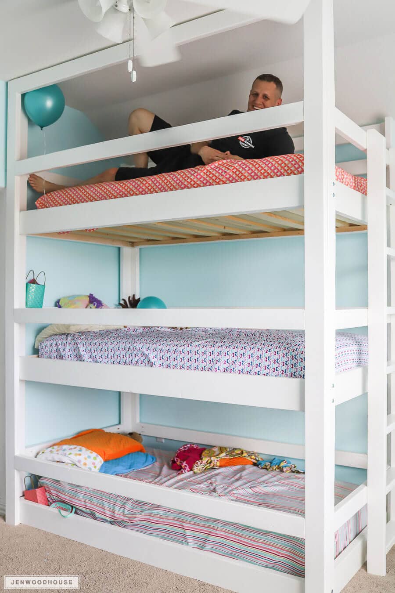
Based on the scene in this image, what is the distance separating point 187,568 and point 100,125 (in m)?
2.73

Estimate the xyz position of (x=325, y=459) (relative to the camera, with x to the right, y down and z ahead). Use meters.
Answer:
(0.46, 0.59, 1.91)

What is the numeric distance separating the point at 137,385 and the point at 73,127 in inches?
73.2

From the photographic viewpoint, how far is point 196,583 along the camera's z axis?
86.0 inches

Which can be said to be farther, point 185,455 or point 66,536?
point 185,455

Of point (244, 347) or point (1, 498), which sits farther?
point (1, 498)

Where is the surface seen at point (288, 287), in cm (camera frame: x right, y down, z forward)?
(54, -5, 318)

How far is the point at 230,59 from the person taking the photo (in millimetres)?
2613

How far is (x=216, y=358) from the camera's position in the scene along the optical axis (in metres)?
2.21

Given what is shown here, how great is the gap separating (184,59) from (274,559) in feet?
7.61

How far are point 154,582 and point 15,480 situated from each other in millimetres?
1053

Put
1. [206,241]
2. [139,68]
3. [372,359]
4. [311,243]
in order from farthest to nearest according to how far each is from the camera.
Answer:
[206,241]
[139,68]
[372,359]
[311,243]

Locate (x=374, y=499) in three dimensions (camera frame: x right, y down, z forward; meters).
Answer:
(0.77, 0.88, 2.29)

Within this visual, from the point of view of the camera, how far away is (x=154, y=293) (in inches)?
146

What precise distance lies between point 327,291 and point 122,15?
4.28 feet

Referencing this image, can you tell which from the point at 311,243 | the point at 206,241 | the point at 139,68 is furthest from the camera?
the point at 206,241

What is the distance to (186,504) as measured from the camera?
7.30ft

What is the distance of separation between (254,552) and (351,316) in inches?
41.1

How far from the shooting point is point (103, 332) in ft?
9.55

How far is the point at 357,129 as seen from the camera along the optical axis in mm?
2250

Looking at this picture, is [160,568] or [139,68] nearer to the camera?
[160,568]

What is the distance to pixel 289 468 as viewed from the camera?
2.96 m

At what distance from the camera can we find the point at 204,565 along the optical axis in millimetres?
2195
